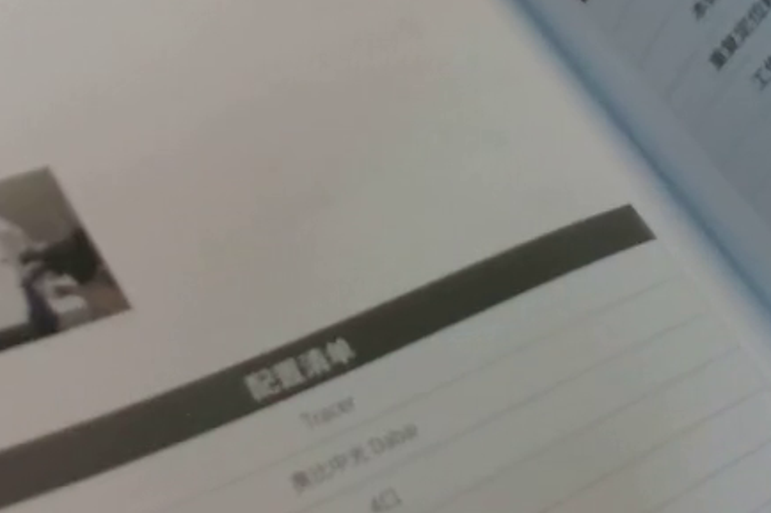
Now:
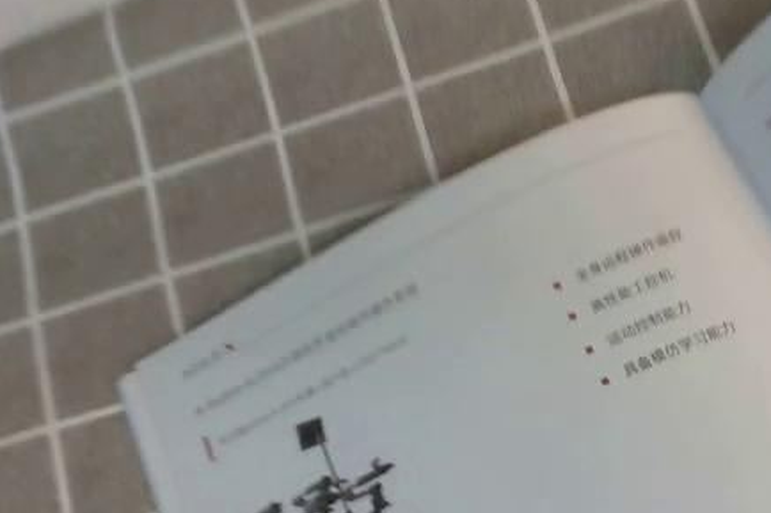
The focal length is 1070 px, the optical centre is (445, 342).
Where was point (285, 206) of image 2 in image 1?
out of view
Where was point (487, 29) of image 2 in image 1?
out of view
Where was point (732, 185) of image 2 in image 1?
out of view
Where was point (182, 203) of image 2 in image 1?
out of view
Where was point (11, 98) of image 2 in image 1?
out of view
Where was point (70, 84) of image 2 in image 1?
out of view
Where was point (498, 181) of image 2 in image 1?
out of view
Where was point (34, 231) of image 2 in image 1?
out of view
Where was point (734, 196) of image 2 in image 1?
out of view
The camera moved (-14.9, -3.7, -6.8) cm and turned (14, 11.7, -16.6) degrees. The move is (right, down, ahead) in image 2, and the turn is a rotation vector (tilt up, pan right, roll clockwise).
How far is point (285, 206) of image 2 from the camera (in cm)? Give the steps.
In image 1: out of view, so can't triangulate
Depth ≈ 37.3 cm
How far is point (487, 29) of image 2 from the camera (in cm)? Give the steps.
In image 1: out of view, so can't triangulate
Depth ≈ 37.8 cm
